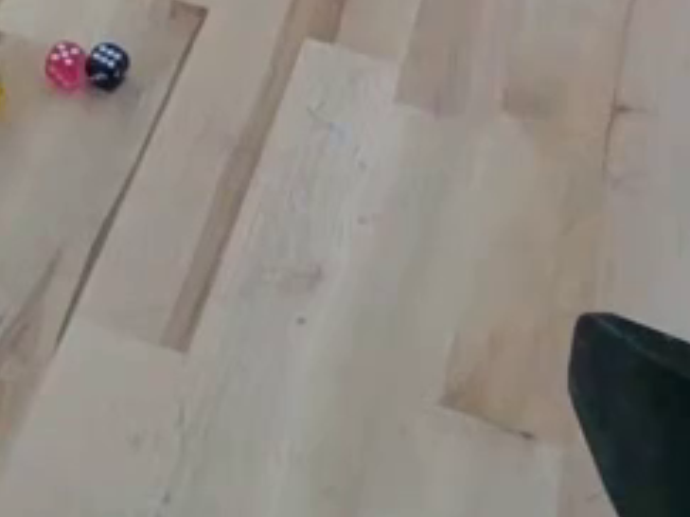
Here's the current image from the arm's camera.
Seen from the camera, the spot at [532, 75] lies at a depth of 41.1 centimetres.
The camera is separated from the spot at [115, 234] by 33.8 centimetres.
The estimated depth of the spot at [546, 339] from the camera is 35.2 centimetres.
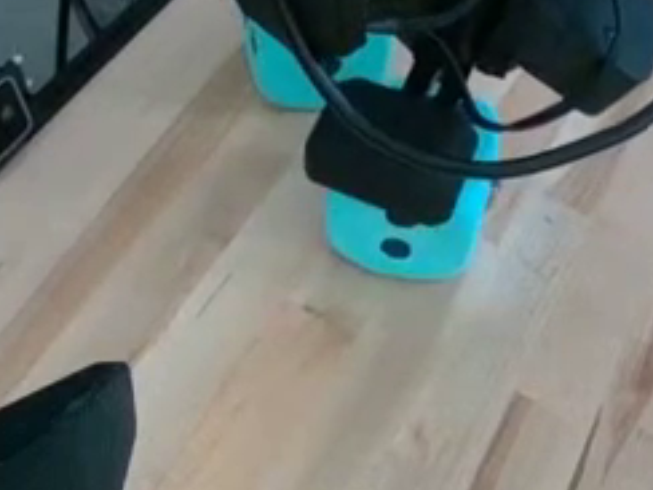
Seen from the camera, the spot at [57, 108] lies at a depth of 54.6 centimetres.
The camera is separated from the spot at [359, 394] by 45.0 centimetres.
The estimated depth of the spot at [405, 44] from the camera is 35.8 centimetres.
